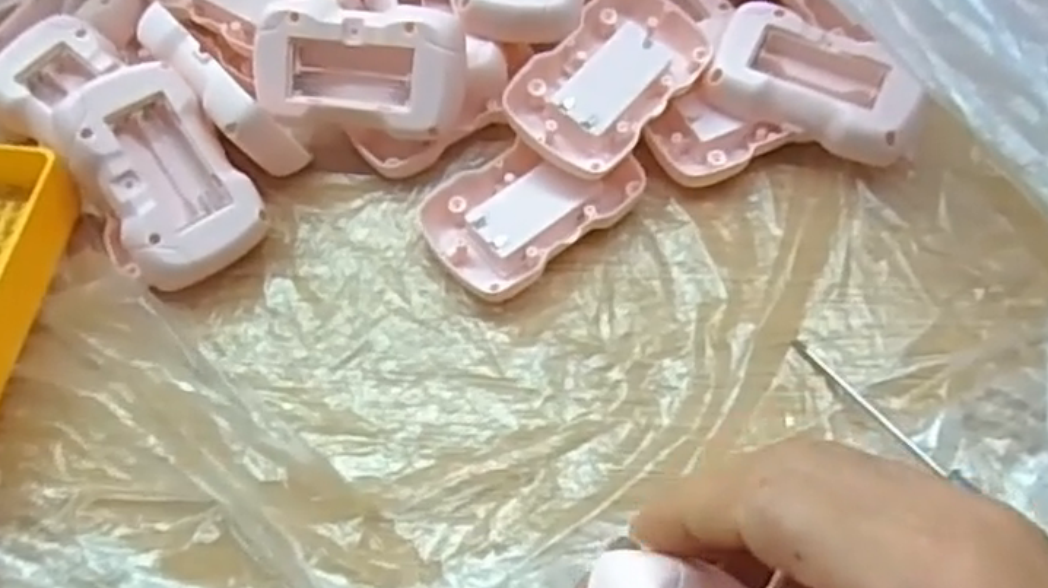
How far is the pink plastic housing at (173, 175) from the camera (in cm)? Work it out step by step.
Opposite edges: (104, 74), (215, 273)
Physical size ≈ 8.9 cm
Size in the image = sqrt((215 - 104)^2 + (273 - 74)^2) = 228 px
Focal length ≈ 960 px
Distance from the camera = focal length * physical size / size in the image = 960 * 8.9 / 228 = 37.5 cm
